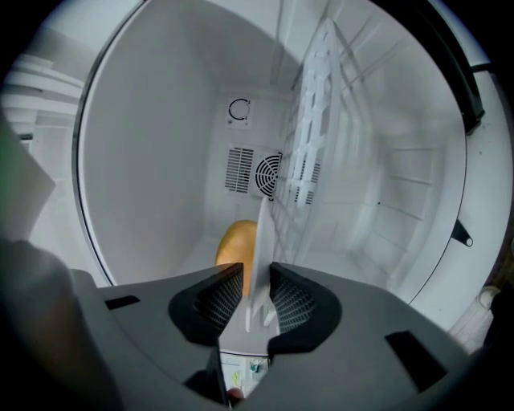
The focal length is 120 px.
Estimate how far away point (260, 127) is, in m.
0.21
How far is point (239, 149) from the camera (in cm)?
21.9
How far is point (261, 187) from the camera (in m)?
0.24
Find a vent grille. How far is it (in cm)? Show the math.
Position in the image: (239, 157)
Opposite edges: (235, 192), (242, 147)
Size in the image = sqrt((242 - 235)^2 + (192 - 147)^2) = 46 px
Real size ≈ 8.8 cm
Depth = focal length * real size / size in the image = 120 * 8.8 / 46 = 23.0 cm
